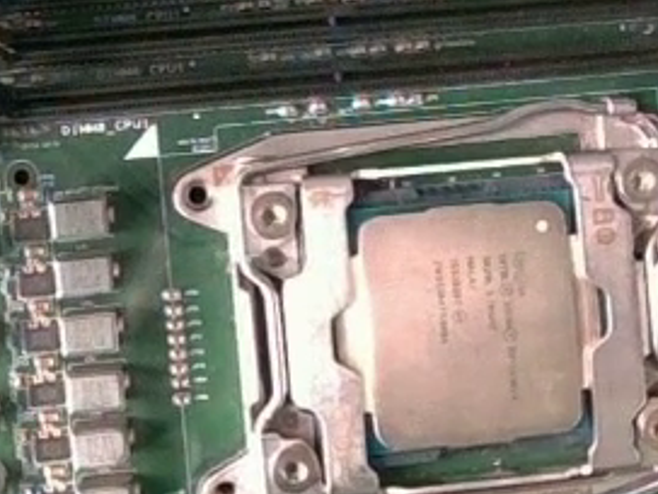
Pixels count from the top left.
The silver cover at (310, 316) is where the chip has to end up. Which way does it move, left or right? Left
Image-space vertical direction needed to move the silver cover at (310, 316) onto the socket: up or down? Down
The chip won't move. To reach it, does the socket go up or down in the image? Up
